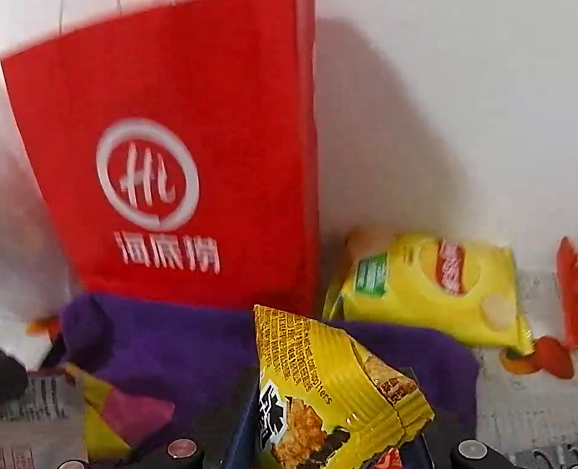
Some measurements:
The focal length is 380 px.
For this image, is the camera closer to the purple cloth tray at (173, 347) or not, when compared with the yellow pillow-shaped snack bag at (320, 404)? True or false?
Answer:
False.
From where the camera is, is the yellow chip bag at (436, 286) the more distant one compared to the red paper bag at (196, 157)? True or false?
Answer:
True.
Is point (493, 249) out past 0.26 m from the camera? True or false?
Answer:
True.
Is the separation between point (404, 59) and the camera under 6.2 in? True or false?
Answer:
False.
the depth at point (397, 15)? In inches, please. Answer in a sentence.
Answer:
From the viewpoint of this photo, point (397, 15) is 10.1 in away.
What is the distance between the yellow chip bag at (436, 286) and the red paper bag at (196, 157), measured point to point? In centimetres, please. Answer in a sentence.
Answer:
In the real scene, the yellow chip bag at (436, 286) and the red paper bag at (196, 157) are separated by 21.9 cm, point to point.
